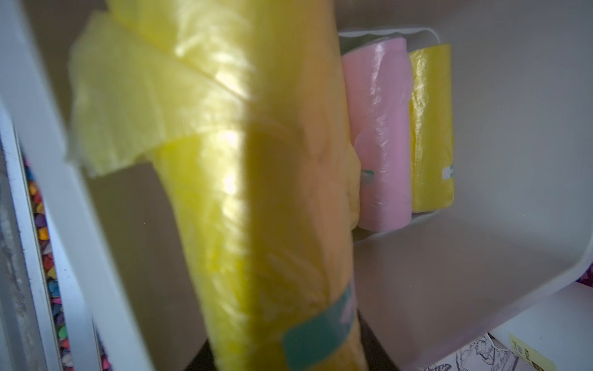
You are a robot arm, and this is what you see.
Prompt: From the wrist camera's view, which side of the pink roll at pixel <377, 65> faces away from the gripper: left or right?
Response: Right

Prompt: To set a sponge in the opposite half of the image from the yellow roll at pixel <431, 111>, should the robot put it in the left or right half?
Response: Left

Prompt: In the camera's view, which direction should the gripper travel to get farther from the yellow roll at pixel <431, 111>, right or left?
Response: Left

